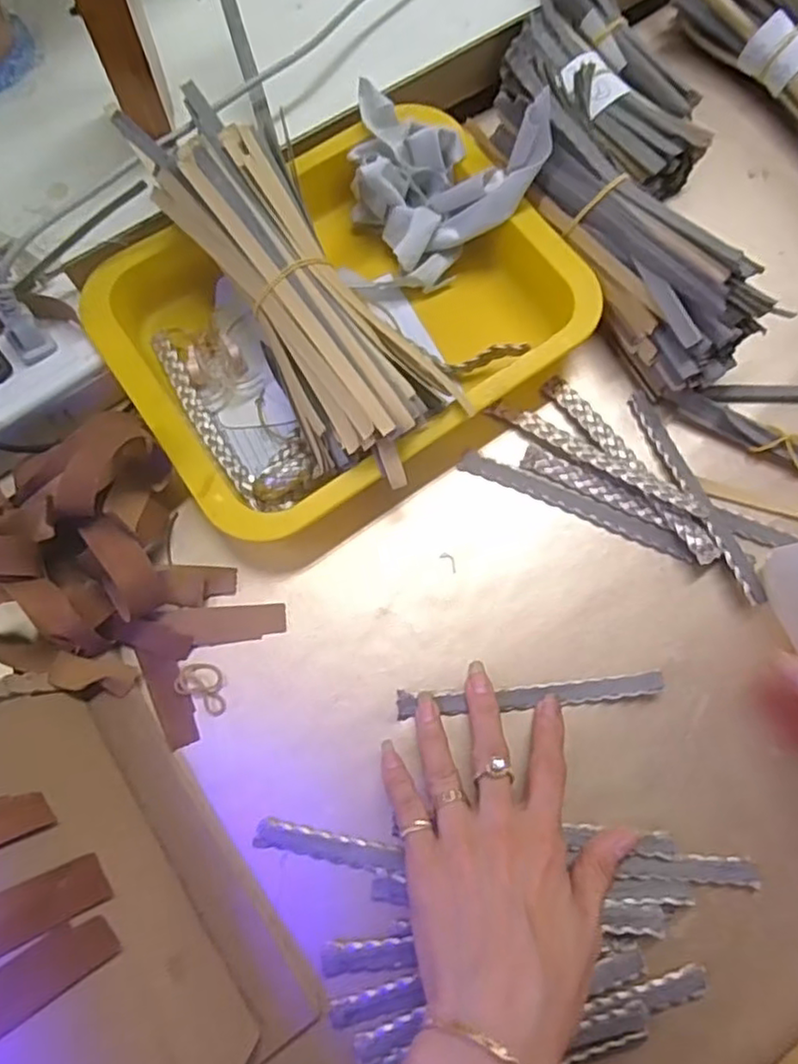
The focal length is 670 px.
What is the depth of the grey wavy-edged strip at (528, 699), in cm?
35.7
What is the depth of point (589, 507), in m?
0.387
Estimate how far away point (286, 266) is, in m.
0.332
